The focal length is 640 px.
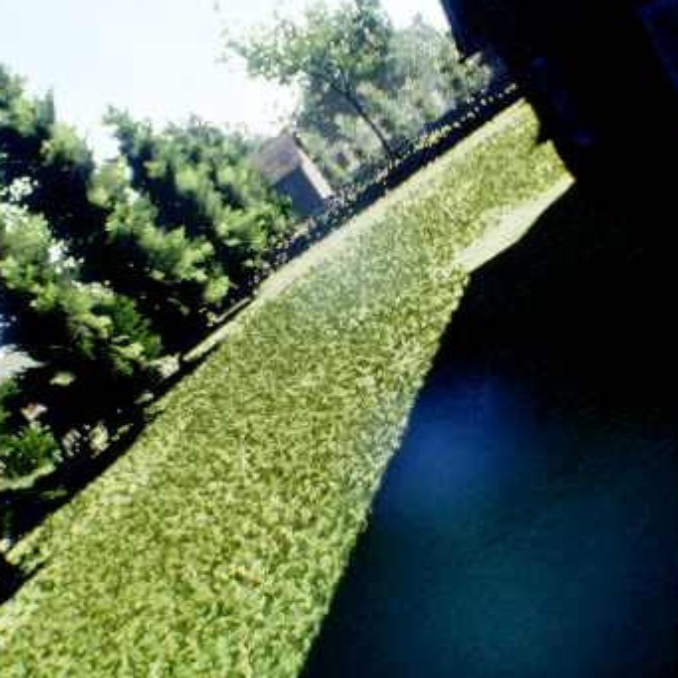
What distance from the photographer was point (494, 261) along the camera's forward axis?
11332 millimetres

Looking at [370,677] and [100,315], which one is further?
[100,315]

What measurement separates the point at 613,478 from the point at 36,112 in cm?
2671

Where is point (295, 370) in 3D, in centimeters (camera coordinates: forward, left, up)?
(1374, 89, -70)

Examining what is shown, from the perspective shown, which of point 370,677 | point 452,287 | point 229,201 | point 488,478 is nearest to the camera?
point 370,677

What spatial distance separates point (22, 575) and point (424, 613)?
1189cm

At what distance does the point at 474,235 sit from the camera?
14.2 metres

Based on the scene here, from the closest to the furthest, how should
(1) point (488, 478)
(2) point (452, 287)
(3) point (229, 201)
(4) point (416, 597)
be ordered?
(4) point (416, 597) < (1) point (488, 478) < (2) point (452, 287) < (3) point (229, 201)

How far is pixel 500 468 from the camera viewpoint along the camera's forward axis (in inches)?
214

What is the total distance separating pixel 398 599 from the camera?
4.90 meters

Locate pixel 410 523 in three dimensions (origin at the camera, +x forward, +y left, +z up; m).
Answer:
(5.60, -0.65, -1.65)

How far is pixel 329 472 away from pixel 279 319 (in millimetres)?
14622

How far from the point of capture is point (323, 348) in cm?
1365

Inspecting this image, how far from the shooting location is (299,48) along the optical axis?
70.8 meters

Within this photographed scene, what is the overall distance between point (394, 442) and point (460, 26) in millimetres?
8470

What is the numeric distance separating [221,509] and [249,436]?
2390 millimetres

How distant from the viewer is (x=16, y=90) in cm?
2563

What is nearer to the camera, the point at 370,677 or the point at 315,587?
the point at 370,677

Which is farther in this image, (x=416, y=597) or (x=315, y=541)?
(x=315, y=541)

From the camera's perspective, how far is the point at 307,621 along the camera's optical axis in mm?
5355

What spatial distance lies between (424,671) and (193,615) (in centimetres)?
358

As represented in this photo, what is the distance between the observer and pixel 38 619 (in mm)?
10194

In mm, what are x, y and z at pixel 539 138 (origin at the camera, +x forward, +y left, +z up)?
(19677, -6375, 6308)
